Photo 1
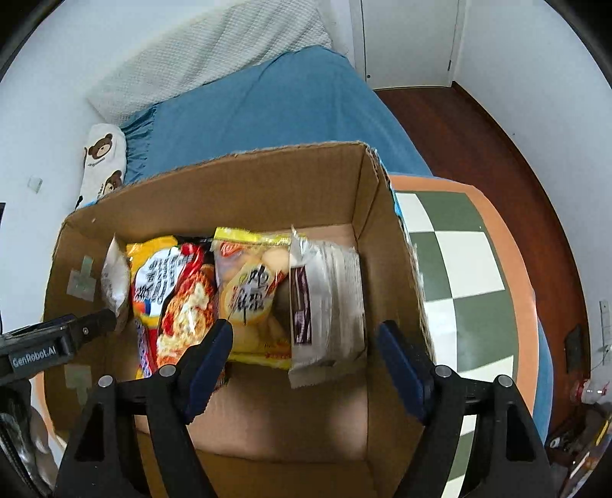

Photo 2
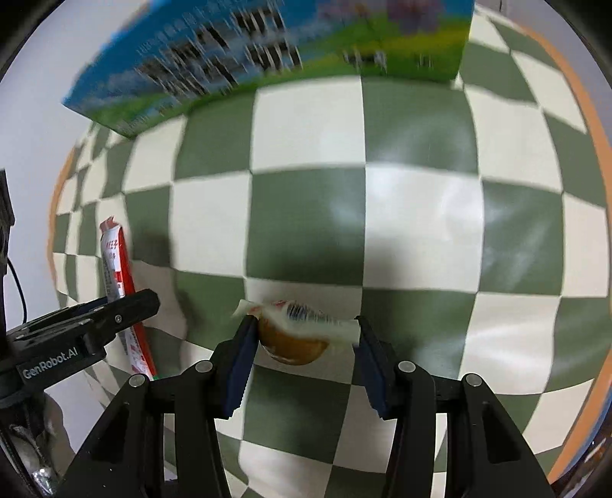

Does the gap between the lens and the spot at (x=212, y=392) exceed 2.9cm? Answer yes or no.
yes
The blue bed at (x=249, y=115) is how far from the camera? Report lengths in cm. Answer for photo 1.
Maybe 80.6cm.
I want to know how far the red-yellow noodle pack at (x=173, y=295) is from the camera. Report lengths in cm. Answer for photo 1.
The depth is 19.3cm.
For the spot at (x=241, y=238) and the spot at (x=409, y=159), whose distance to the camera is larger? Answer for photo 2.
I think the spot at (x=241, y=238).
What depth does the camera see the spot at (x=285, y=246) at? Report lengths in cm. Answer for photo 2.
Close to 16.0cm.
